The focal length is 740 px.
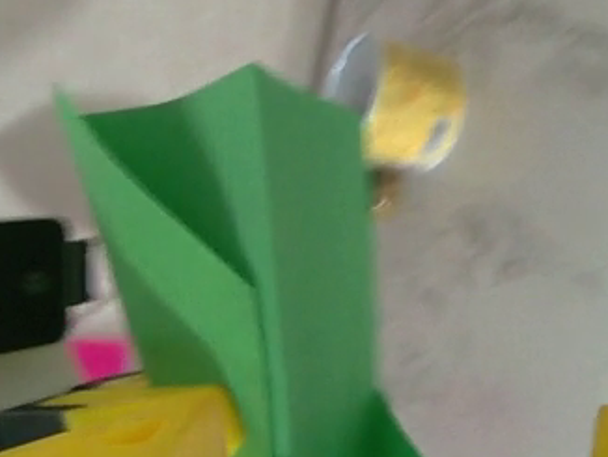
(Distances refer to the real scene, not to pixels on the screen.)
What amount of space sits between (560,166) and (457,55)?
139 mm

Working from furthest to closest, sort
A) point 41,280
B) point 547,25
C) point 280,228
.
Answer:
point 547,25, point 41,280, point 280,228

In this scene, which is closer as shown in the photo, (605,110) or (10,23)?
(605,110)

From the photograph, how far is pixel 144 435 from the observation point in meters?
0.086

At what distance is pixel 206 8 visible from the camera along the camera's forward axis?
0.722m

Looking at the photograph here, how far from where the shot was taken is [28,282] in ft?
0.815

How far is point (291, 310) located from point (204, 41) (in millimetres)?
588

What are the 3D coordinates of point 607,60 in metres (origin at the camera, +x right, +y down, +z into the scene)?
(0.142, -0.078, 0.324)

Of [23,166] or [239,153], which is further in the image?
[23,166]

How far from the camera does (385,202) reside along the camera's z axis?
49.7cm

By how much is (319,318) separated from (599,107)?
0.669ft

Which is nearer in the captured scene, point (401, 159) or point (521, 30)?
point (521, 30)

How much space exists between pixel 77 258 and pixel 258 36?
0.527 meters

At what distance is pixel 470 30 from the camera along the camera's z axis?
44.5cm

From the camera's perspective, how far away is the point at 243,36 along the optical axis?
0.740m

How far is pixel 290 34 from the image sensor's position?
0.758 meters

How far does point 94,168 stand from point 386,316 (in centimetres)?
30.9

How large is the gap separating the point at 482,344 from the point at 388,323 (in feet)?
0.354

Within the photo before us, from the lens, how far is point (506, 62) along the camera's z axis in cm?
40.4

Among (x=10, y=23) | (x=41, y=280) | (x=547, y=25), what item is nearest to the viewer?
(x=41, y=280)

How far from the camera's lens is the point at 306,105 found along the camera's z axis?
0.665ft

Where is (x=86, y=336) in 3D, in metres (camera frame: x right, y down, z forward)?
(-0.152, 0.075, 0.558)

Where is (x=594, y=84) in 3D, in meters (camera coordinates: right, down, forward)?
(0.138, -0.068, 0.330)
